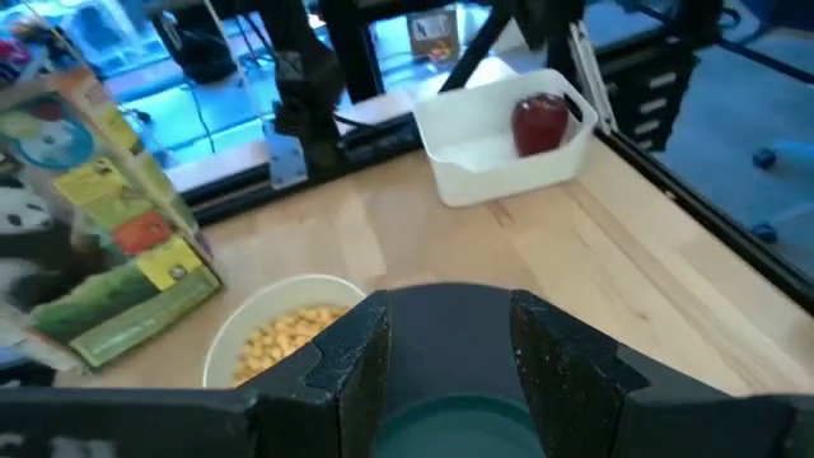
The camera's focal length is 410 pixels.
The side of the image the red apple must move toward to reach the bowl @ (307, 290) is the left.
Gripper direction (vertical, image) to get away from the red apple: down.
The way the bowl @ (307, 290) must go, vertically in the frame, to land at the red apple is up.
